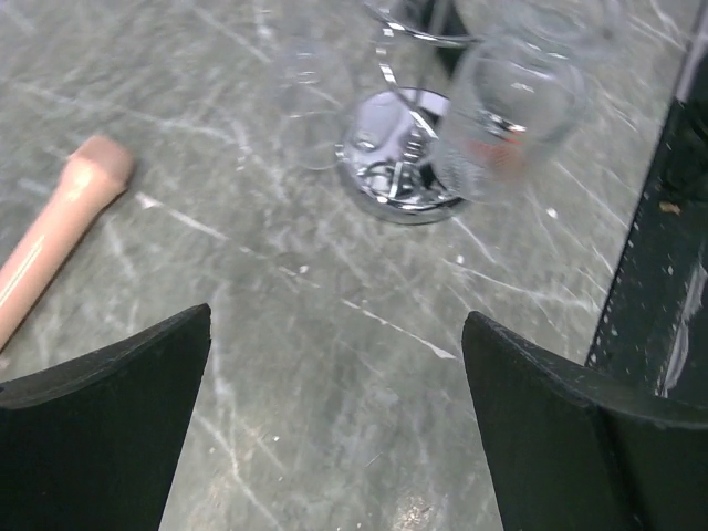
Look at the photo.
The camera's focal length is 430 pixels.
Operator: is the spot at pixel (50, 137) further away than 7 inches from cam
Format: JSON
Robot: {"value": true}
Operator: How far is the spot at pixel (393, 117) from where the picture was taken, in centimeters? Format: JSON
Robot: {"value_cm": 43.3}
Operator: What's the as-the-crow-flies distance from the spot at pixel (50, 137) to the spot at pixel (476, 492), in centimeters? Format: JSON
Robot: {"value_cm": 50.5}
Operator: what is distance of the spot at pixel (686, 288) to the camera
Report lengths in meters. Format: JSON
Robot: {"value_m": 0.394}
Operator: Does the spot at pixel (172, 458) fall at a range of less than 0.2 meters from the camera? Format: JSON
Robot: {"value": true}
